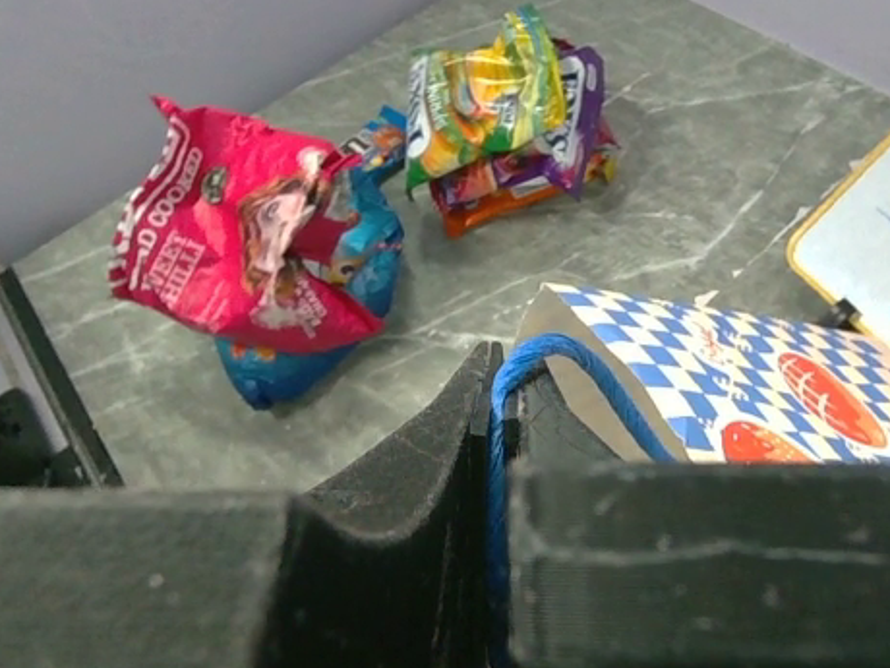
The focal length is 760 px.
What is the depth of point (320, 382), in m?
0.595
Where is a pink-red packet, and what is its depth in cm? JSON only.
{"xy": [204, 254], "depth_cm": 53.5}
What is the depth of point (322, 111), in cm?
79.7
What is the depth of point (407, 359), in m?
0.597
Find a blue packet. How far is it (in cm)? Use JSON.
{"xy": [267, 376], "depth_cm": 55.8}
